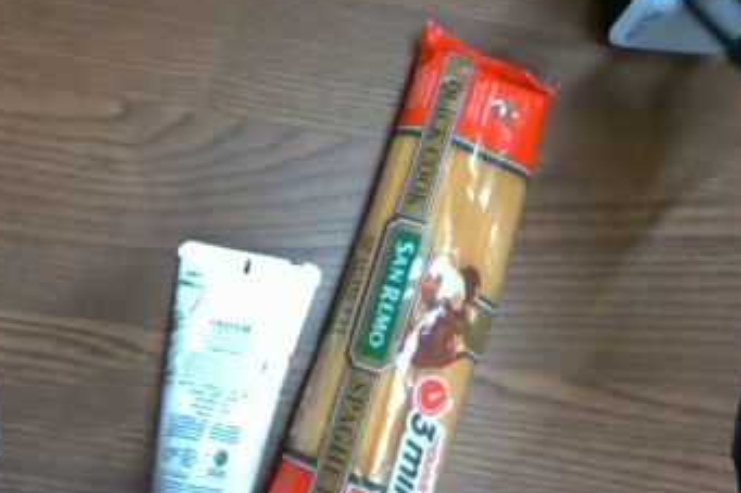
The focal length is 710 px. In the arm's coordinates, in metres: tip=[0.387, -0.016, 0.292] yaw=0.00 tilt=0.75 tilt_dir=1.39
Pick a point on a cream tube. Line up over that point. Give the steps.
Cream tube: at (244, 294)
Going straight down, the gripper lands at: (265, 366)
Gap right in the picture ~ -0.012 m
Gap up in the picture ~ 0.036 m
Picture right, in the arm's axes = (cos(yaw), sin(yaw)) = (cos(0.00), sin(0.00)) = (1.000, 0.000)
Picture up, in the arm's axes = (-sin(yaw), cos(yaw)) = (0.000, 1.000)
Move = gap right * picture right + gap up * picture up = -0.012 * (1.000, 0.000) + 0.036 * (0.000, 1.000) = (-0.012, 0.036) m
New position = tip + move = (0.387, -0.016) + (-0.012, 0.036) = (0.375, 0.020) m
Length of the move = sqrt((-0.012)**2 + 0.036**2) = 0.038 m
Already lined up (within 0.02 m)? 0.038 >= 0.02, so no
